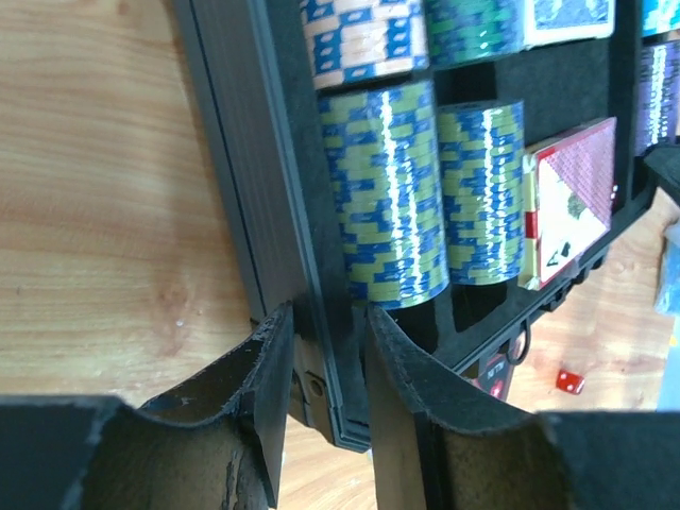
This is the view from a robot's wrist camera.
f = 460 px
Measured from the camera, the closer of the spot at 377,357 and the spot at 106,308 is the spot at 377,357.
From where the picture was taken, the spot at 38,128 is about 13.0 centimetres away.
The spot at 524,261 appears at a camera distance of 21.5 centimetres.
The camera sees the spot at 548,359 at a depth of 39.3 centimetres.
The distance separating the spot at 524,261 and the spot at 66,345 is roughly 18.8 centimetres.
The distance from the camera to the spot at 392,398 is 8.3 centimetres.
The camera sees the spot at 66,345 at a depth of 14.2 centimetres.
